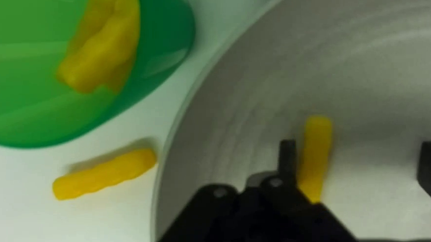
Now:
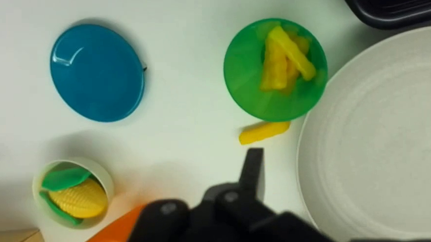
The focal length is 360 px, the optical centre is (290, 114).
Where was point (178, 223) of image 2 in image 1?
on the gripper
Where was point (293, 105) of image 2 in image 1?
[101, 111]
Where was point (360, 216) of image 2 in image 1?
out of view
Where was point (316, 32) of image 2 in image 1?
out of view
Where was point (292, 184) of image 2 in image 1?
out of view
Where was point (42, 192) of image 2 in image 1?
out of view
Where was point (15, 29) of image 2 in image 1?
out of view
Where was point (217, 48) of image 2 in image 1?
hidden
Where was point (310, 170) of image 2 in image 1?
out of view
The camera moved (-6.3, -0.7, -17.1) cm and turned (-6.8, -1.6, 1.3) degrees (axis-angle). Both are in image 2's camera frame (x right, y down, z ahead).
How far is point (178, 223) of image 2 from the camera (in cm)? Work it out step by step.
Match in image 1: it moves with the camera, so can't triangulate
Estimated depth ≈ 10.2 cm
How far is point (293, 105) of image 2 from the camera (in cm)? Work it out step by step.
Match in image 1: (101, 111)
Lens distortion: small
With the camera's turn undone = (101, 111) rotated by (6.8, 1.6, -1.3) degrees = (112, 73)
Disparity in x = 112 - 293 = -181 px
Pixels from centre = 112 - 290 = -178 px
Depth = (focal length * move right - pixels from centre * move ahead) / disparity = (360 * (-6.3) - (-178) * (-17.1)) / (-181) = (-2268 - 3043.8) / (-181) = -5311.8 / (-181) = 29.3 cm
